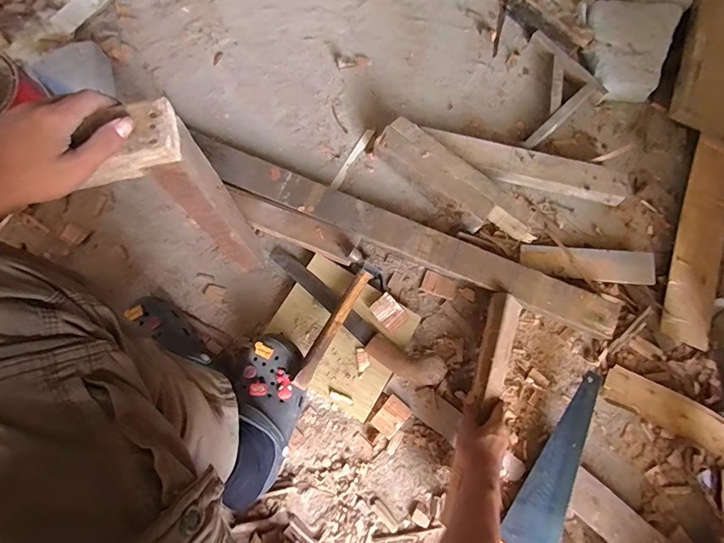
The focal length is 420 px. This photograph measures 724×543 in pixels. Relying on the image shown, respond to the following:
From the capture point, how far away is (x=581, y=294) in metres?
0.719

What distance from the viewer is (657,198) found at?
0.822 meters

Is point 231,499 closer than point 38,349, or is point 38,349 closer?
point 38,349

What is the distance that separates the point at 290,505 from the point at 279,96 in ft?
2.502

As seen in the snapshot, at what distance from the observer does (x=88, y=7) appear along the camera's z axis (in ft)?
2.835

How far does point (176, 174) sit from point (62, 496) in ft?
0.969

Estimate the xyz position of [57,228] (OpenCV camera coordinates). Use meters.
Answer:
(-0.562, -0.079, 0.765)

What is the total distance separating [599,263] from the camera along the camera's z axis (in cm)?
75.9

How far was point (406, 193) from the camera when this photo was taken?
804 mm

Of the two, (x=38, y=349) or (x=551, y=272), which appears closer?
(x=38, y=349)

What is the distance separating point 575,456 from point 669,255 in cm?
41.5

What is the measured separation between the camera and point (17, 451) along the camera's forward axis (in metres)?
0.253

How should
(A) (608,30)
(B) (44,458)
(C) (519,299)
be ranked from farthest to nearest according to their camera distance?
1. (A) (608,30)
2. (C) (519,299)
3. (B) (44,458)

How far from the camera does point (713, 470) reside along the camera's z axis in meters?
0.698

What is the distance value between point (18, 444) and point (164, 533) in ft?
0.367

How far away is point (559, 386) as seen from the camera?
0.734 m

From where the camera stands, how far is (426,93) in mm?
863

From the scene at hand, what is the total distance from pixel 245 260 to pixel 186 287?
152 millimetres

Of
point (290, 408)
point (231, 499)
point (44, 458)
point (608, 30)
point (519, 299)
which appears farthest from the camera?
point (608, 30)

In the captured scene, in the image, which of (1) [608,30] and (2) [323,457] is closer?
(2) [323,457]

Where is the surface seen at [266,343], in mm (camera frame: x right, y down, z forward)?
(-154, 116, 671)

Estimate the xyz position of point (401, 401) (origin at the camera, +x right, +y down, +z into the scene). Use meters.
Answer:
(0.067, 0.220, 0.702)

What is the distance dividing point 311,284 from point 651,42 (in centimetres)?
83.5
